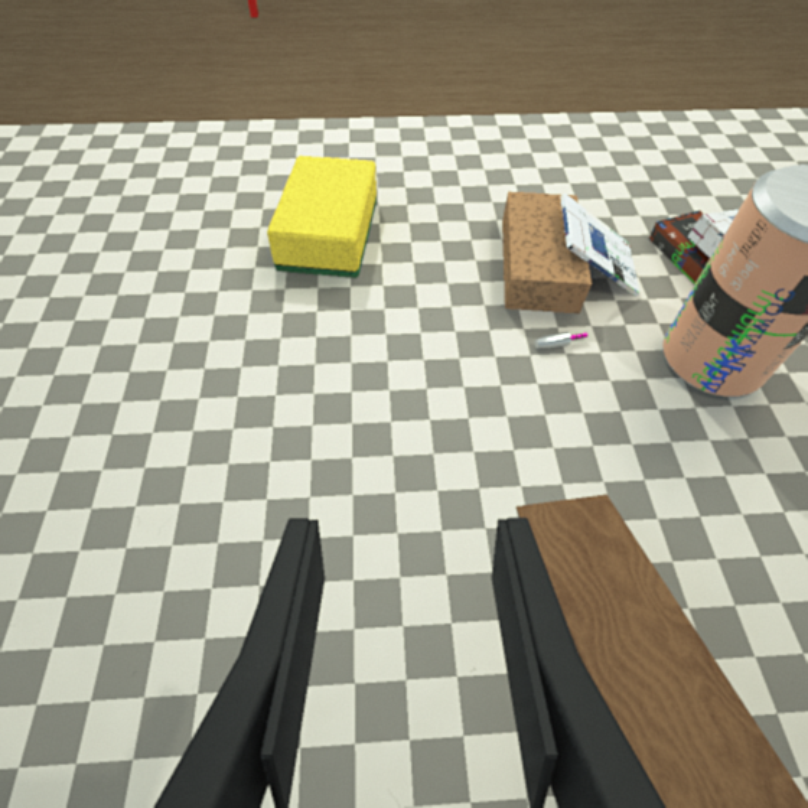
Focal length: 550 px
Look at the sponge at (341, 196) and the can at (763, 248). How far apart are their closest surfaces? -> approximately 216 mm
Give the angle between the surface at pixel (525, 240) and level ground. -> approximately 0 deg
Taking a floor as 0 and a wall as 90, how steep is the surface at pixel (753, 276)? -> approximately 90 deg
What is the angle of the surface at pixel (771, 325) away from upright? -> approximately 0 deg
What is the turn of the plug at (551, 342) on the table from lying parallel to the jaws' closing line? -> approximately 13 deg
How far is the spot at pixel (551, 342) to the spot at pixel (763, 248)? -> approximately 127 mm
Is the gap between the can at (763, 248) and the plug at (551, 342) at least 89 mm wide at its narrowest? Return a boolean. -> false
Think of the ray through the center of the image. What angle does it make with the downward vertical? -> approximately 35 deg
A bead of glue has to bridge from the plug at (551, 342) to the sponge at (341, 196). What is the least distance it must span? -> approximately 137 mm
